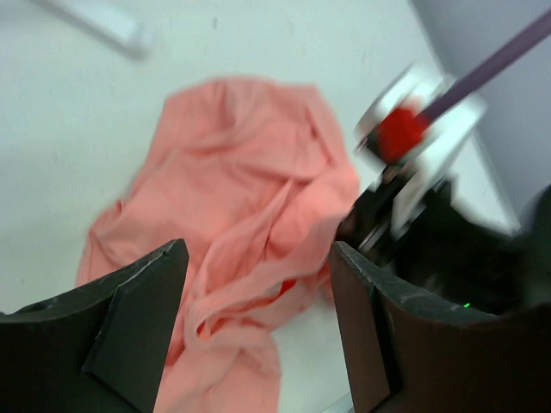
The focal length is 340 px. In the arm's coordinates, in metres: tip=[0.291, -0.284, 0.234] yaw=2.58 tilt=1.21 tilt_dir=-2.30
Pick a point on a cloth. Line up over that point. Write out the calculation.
Cloth: pixel (245, 176)
Going straight down, the gripper lands at: (174, 282)
Gap right in the picture ≈ 0.065 m
Gap up in the picture ≈ 0.116 m
Picture right, in the arm's axes = (cos(yaw), sin(yaw)) = (cos(2.58), sin(2.58)) = (-0.846, 0.533)
Picture up, in the arm's axes = (-sin(yaw), cos(yaw)) = (-0.533, -0.846)
Move = gap right · picture right + gap up · picture up = 0.065 · (-0.846, 0.533) + 0.116 · (-0.533, -0.846) = (-0.117, -0.063) m
New position = tip + move = (0.291, -0.284) + (-0.117, -0.063) = (0.174, -0.347) m
Distance to move = √((-0.117)² + (-0.063)²) = 0.133 m
Lined up before the move (within 0.02 m)? 0.133 ≥ 0.02, so no
